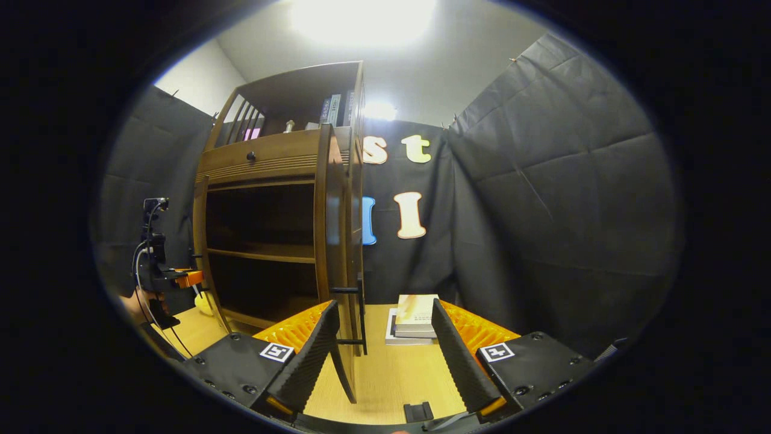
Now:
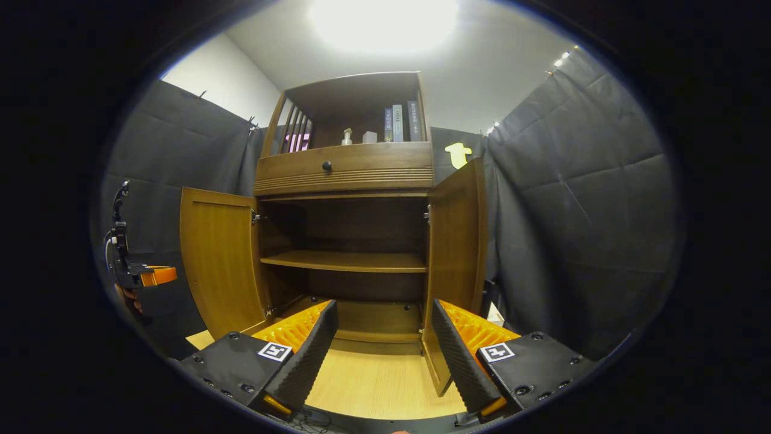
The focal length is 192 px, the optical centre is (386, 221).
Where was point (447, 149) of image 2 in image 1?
[403, 141]
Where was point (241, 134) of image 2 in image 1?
[204, 130]
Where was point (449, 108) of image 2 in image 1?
[411, 101]
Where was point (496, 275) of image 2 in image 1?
[451, 272]
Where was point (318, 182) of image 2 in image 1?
[243, 172]
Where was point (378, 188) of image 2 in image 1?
[292, 175]
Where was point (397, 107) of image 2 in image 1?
[336, 97]
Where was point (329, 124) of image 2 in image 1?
[280, 117]
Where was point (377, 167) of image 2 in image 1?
[294, 154]
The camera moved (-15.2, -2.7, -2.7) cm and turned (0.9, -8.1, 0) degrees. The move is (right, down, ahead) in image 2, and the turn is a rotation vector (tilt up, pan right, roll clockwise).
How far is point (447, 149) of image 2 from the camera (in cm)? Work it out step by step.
Match in image 1: (403, 141)
Lens distortion: too large to triangulate
Depth ≈ 131.8 cm
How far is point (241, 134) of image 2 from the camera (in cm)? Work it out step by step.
Match in image 1: (204, 130)
Lens distortion: too large to triangulate
Depth ≈ 103.7 cm
